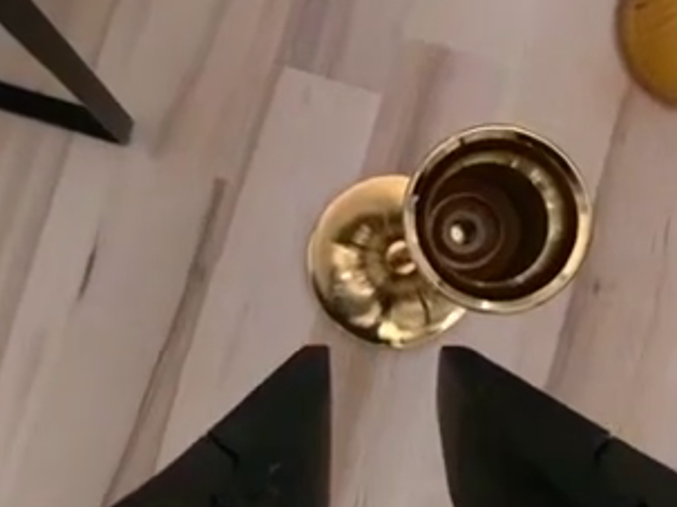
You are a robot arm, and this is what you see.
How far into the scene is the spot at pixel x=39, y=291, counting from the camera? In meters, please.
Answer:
0.279 m.
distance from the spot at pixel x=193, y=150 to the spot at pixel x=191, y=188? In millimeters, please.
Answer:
15 mm.
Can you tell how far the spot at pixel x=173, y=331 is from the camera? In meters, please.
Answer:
0.280 m.
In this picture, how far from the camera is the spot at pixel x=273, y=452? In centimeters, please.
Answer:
7.1 cm.
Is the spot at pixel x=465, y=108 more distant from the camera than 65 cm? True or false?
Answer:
False.
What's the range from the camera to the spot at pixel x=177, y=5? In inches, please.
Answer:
11.4 in.
